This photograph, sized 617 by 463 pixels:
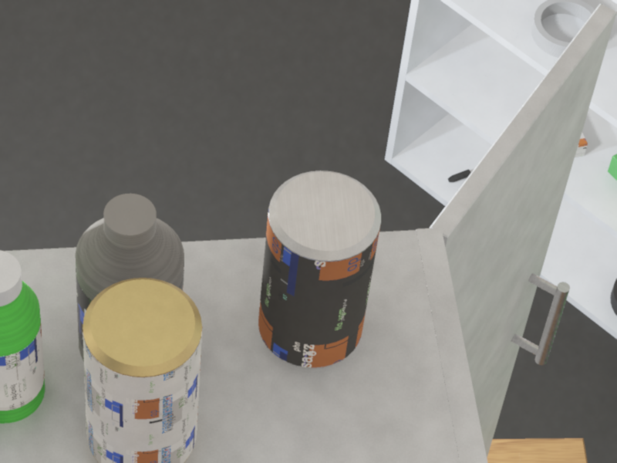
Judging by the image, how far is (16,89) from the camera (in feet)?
10.090

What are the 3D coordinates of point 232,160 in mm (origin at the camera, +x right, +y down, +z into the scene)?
(-119, -110, 3020)

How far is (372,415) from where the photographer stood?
118.7cm

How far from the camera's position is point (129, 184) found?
2.978m

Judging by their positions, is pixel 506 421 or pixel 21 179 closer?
pixel 506 421

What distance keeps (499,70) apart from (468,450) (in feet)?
5.783

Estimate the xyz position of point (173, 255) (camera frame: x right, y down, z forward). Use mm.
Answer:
(-78, 14, 1126)

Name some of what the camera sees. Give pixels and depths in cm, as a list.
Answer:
- can (318, 268): 111.4 cm

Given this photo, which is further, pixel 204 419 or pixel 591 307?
pixel 591 307

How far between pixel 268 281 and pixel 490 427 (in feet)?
2.416

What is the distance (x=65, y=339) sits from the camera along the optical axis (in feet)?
3.950

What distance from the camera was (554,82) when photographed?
1.363 meters

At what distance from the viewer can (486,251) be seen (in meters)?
1.413

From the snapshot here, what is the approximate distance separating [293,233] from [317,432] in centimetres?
13.8

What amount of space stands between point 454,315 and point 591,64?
0.918 ft

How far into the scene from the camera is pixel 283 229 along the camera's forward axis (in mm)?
1115

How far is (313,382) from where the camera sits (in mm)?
1198

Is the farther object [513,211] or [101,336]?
[513,211]
